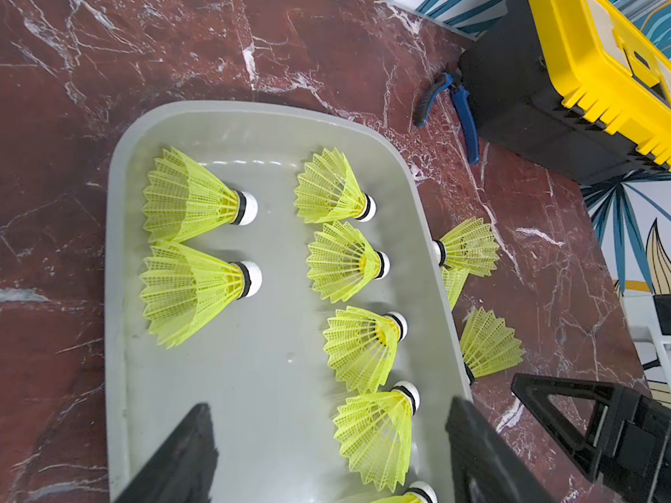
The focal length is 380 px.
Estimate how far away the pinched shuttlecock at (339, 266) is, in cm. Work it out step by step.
True size ≈ 6.1 cm
Edges: (317, 292), (365, 238)
Apparent size = √((365 − 317)² + (292 − 238)²) = 72 px
Depth = focal length × true size ÷ apparent size = 380 × 6.1 ÷ 72 = 32.2 cm
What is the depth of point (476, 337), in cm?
38.5
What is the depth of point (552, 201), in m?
0.64
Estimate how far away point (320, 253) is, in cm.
34.3
